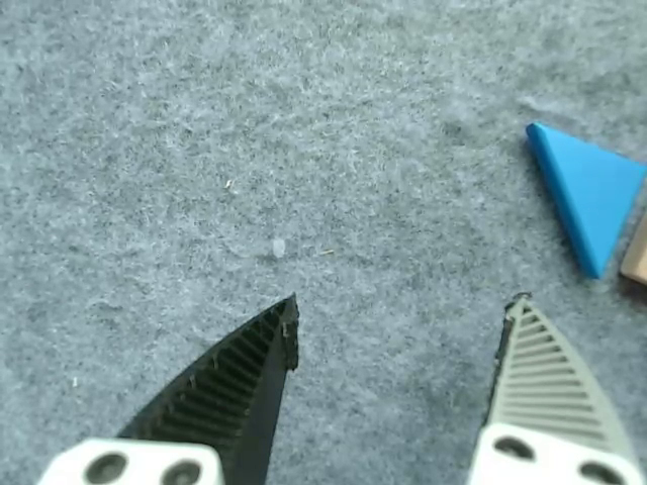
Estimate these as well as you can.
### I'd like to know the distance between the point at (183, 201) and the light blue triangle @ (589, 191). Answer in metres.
0.120 m

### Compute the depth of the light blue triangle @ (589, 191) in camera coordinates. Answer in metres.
0.127 m

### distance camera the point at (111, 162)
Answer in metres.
0.148 m

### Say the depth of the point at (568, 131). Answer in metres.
0.136 m

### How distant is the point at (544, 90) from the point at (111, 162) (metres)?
0.136 m

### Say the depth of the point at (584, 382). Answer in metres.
0.090 m

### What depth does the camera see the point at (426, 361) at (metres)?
0.141 m

